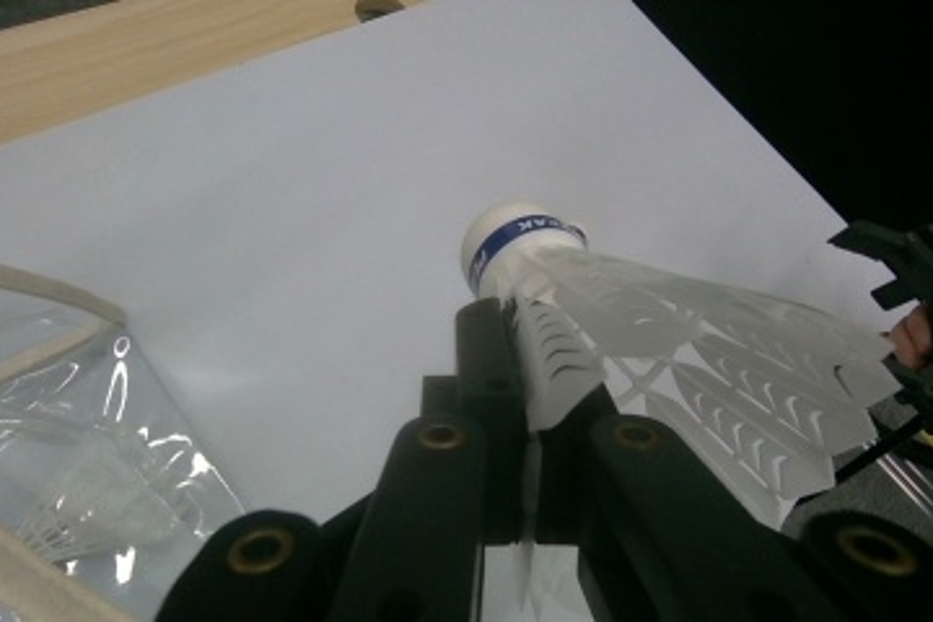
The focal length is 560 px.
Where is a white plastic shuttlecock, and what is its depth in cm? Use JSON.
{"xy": [110, 504], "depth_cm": 28.2}
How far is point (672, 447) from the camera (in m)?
0.07
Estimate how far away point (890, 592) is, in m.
0.05
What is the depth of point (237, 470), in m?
0.31
